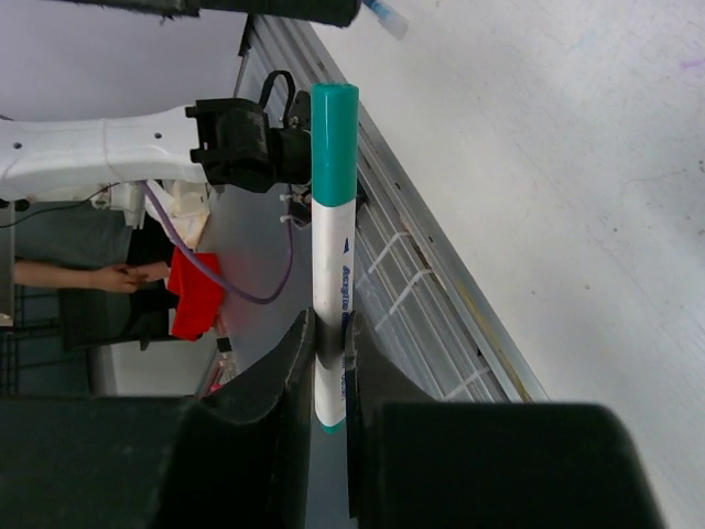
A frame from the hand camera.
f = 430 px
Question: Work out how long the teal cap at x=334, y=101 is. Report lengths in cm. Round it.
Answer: 3

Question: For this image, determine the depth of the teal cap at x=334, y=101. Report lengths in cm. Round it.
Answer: 10

